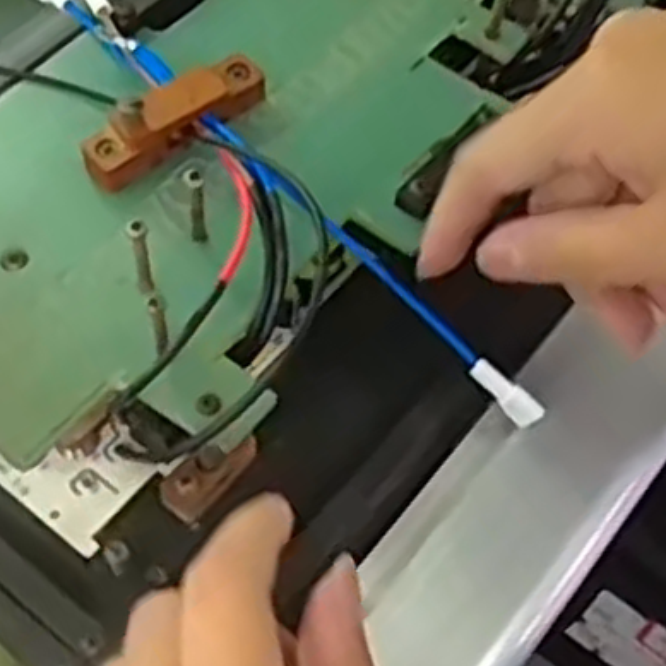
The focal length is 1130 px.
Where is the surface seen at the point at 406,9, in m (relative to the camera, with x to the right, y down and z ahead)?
(0.024, -0.107, 0.376)

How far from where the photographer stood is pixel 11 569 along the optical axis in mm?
296

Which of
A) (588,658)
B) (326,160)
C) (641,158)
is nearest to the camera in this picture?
(641,158)

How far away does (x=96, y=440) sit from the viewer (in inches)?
12.90

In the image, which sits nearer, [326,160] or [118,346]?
[118,346]

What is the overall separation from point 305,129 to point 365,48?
0.134 ft

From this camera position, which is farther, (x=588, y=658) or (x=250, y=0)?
(x=588, y=658)

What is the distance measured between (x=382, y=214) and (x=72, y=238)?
3.51 inches

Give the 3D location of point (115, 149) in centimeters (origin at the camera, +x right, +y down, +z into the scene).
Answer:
(-6.2, -5.3, 32.0)

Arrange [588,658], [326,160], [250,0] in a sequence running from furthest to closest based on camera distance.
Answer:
[588,658]
[250,0]
[326,160]

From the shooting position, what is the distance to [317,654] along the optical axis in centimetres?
24.5

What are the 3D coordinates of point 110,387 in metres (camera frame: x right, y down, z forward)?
(-0.059, 0.014, 0.293)

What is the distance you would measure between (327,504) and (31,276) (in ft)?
0.361

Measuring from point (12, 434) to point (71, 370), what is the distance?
0.91 inches

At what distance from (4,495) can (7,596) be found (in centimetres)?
3.3

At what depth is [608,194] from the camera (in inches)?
11.60

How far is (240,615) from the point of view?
225mm

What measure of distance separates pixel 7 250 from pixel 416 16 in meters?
0.157

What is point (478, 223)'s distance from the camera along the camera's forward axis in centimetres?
30.7

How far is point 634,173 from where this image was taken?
10.87 inches

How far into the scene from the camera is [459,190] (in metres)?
0.304

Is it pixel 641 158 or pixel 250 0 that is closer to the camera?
pixel 641 158

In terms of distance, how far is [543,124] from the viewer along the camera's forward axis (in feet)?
0.933
